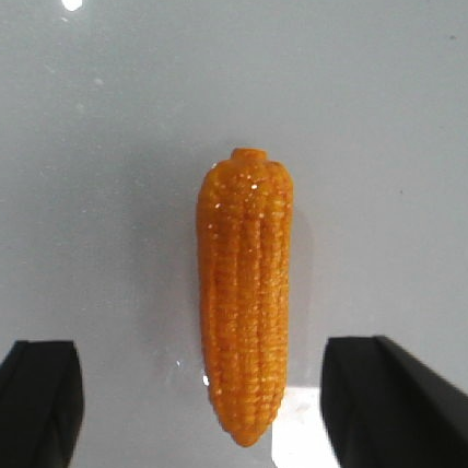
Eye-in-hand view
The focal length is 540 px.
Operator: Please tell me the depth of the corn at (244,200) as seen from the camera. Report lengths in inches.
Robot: 9.6 inches
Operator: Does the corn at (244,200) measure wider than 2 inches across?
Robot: No
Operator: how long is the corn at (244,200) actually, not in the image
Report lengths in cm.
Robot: 13.8 centimetres
